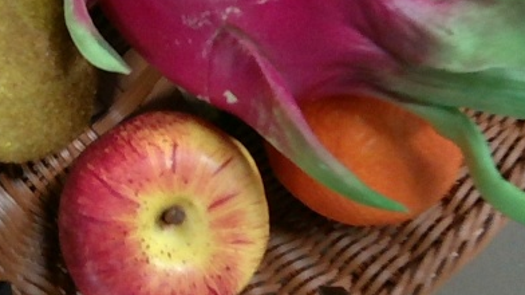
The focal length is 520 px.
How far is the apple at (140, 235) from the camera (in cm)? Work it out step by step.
Real size ≈ 6.8 cm
Endpoints: (73, 280), (253, 160)
Apparent size = √((253 - 73)² + (280 - 160)²) = 216 px
Distance from the camera = focal length · real size / apparent size = 520 · 6.8 / 216 = 16.4 cm
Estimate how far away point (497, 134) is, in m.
0.221
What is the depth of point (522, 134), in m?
0.217
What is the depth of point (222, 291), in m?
0.166
